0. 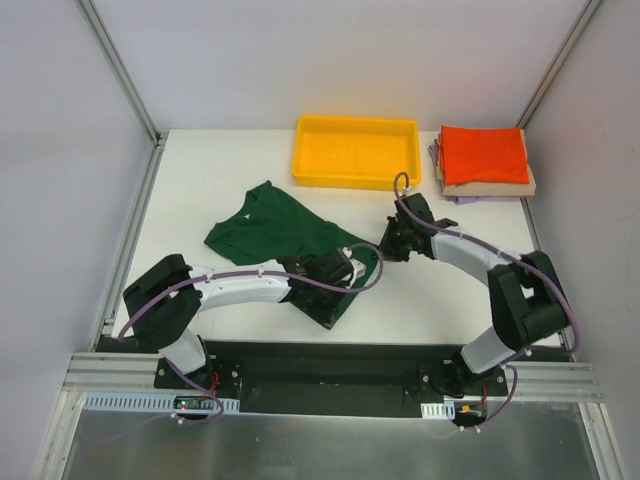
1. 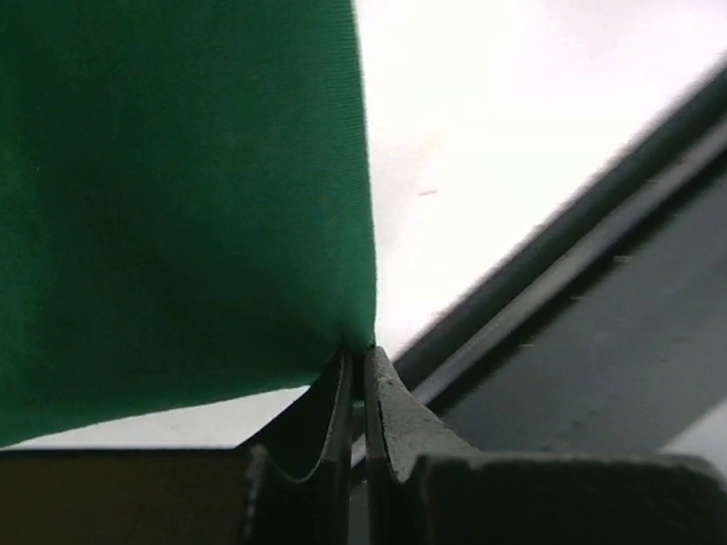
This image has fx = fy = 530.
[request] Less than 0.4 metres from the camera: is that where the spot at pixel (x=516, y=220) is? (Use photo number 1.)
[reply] yes
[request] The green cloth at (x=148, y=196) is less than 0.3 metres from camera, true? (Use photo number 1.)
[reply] yes
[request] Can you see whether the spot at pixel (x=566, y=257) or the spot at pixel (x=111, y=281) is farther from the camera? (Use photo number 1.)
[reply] The spot at pixel (x=566, y=257) sits farther back.
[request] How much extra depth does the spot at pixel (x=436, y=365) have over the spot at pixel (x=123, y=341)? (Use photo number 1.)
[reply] Roughly 0.049 metres farther from the camera.
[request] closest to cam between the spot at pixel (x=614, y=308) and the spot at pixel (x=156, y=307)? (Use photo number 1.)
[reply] The spot at pixel (x=156, y=307), it seems.
